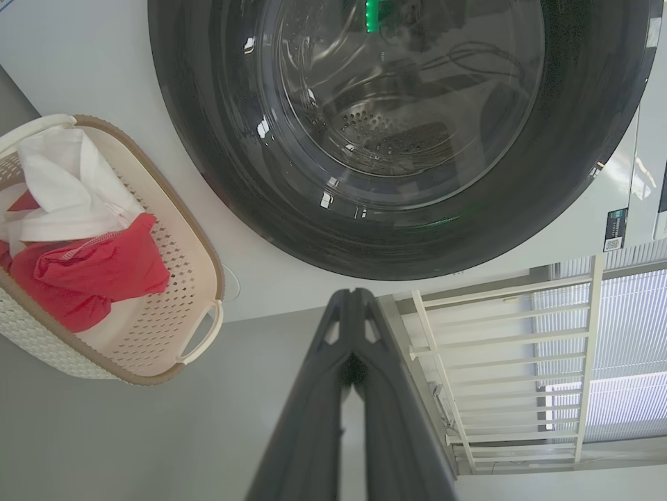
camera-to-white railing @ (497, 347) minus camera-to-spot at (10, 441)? 54.8 inches
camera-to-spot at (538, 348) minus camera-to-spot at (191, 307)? 45.9 inches
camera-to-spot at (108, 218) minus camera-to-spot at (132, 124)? -3.2 inches
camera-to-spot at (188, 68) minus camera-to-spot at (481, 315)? -51.7 inches
